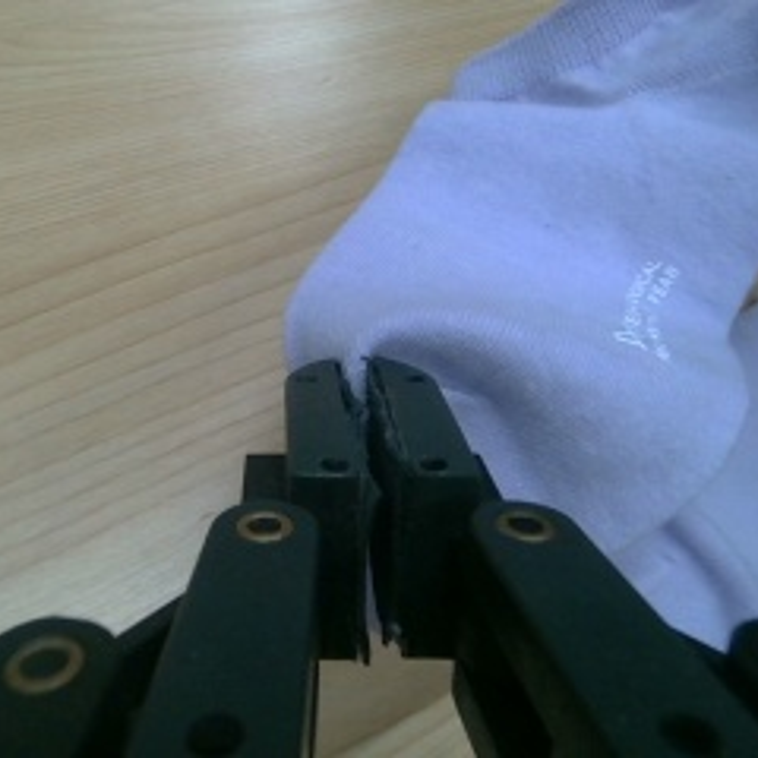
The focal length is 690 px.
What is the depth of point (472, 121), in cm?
16.2
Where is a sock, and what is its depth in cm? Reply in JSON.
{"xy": [541, 260], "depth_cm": 14.0}
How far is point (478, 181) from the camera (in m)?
0.158
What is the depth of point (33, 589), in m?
0.154
